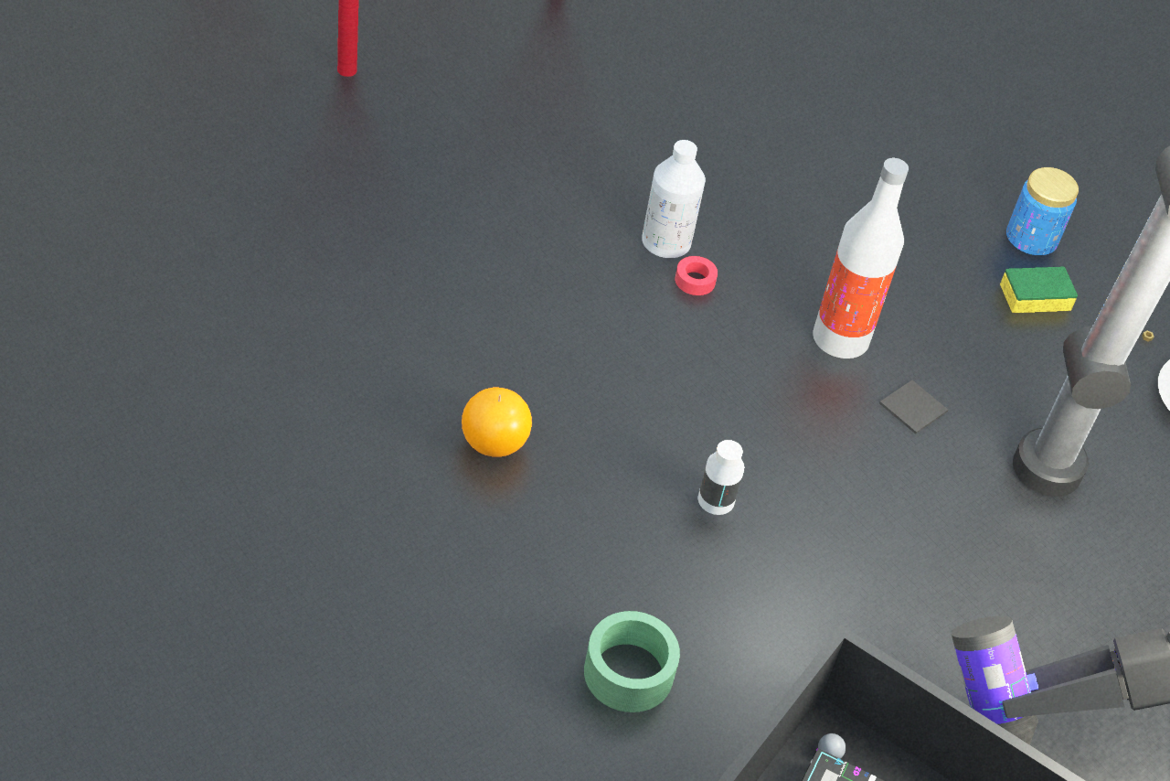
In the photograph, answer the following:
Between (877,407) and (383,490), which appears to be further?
(877,407)

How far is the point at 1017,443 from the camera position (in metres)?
2.324

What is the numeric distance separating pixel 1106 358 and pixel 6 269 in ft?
4.450

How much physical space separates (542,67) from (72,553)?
3.493 feet

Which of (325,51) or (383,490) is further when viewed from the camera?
(325,51)

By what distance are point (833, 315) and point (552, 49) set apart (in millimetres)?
680

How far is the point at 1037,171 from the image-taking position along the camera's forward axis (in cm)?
251.5

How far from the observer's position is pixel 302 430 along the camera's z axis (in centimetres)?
220.6

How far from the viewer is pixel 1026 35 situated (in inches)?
114.21

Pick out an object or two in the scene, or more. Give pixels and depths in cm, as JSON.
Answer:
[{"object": "sponge", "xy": [1038, 289], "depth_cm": 247.2}, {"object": "bottle", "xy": [863, 270], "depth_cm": 226.9}]

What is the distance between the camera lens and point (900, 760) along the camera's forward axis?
199.4cm

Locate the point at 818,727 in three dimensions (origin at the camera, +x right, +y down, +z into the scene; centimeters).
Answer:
(25.6, 37.0, 201.0)

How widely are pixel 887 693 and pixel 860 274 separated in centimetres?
56.4

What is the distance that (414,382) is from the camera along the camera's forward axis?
227.6 centimetres

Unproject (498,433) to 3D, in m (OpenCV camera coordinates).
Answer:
(-0.102, 0.051, 2.159)

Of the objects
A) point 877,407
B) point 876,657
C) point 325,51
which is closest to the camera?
point 876,657

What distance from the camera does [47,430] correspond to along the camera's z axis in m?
2.162

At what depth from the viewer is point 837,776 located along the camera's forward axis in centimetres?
193.0
